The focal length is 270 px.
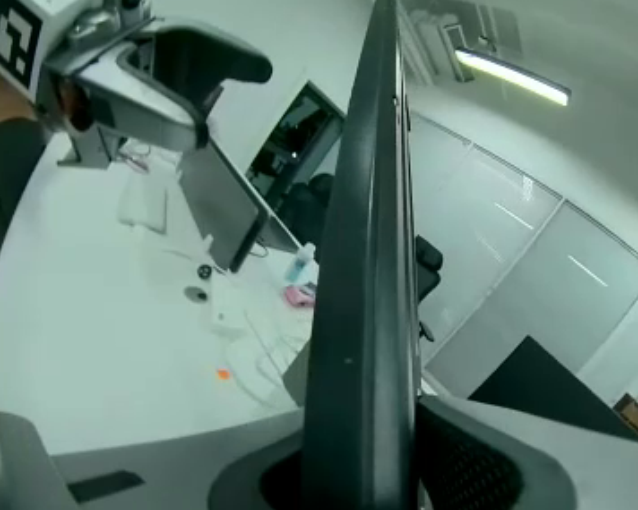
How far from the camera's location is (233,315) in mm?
749

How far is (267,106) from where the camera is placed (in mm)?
2743

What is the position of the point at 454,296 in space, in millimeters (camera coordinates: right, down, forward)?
(1401, 440, 2569)

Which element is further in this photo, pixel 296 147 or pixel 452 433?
pixel 296 147

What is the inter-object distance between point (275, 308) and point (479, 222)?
246.4 cm

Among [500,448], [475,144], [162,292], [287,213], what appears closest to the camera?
[500,448]

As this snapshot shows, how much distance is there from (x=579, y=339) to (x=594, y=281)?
58.5cm

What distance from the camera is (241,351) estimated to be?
27.15 inches

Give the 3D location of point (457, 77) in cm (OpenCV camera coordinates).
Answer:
(167.4, -238.3, 286.1)

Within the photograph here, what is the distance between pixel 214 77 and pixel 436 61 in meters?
3.90

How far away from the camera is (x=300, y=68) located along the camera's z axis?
262.2 centimetres

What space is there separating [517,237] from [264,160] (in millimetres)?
3138

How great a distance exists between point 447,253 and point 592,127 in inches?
86.83

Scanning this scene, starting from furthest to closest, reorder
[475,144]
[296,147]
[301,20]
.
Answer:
[296,147]
[475,144]
[301,20]

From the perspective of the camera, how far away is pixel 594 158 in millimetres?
1768

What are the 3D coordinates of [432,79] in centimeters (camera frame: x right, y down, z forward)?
(142.8, -246.6, 312.9)

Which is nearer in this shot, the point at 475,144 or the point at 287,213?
the point at 287,213

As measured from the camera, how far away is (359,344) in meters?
0.06

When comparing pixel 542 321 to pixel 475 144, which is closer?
pixel 542 321

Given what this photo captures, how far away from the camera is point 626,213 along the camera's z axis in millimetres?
1521

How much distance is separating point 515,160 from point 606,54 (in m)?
1.43

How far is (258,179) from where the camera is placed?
3596 millimetres

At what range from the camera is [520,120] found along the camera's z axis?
233.7 cm
